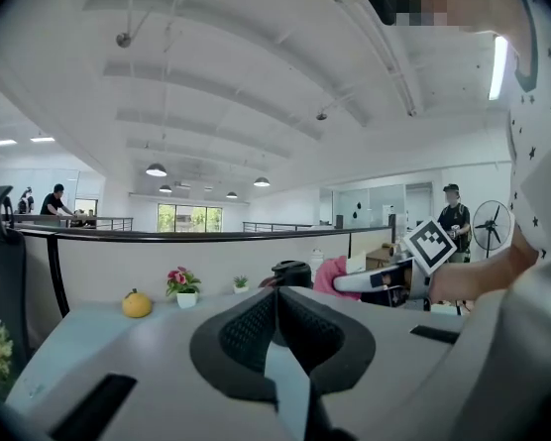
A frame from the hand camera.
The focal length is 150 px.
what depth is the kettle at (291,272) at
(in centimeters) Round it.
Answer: I'd estimate 35 centimeters.
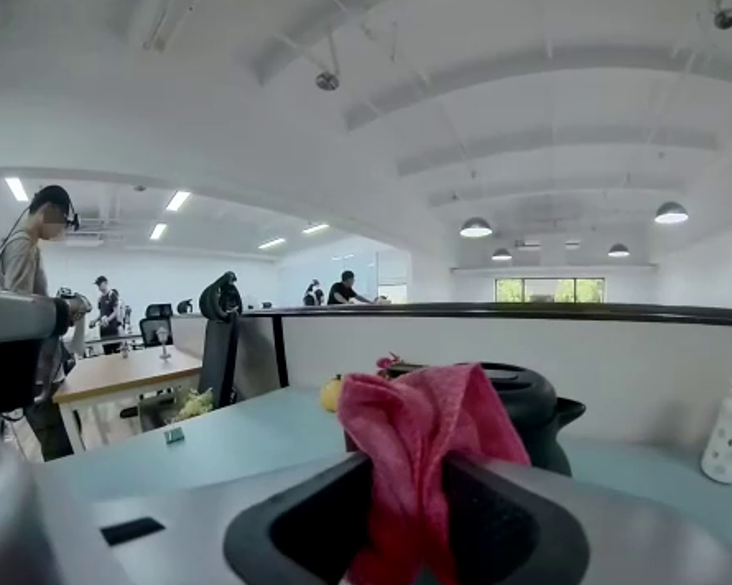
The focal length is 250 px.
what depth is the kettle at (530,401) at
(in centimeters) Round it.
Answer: I'd estimate 11 centimeters.
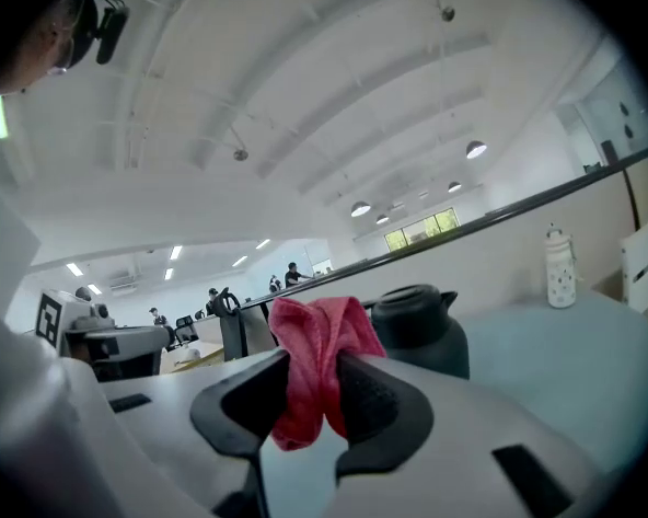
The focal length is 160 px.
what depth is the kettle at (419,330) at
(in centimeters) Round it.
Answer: I'd estimate 16 centimeters.
